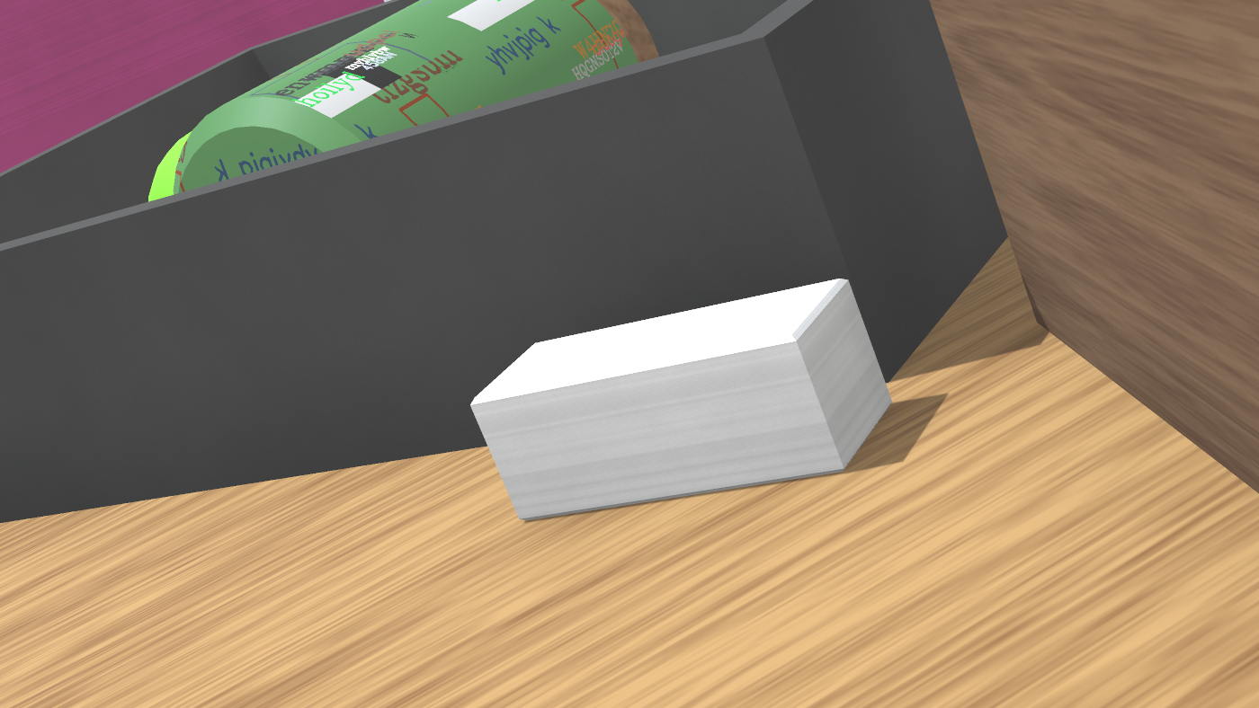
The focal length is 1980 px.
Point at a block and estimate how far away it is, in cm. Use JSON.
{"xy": [686, 403], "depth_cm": 37.5}
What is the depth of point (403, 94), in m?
0.532
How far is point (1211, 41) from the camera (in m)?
0.244
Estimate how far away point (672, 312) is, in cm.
42.0
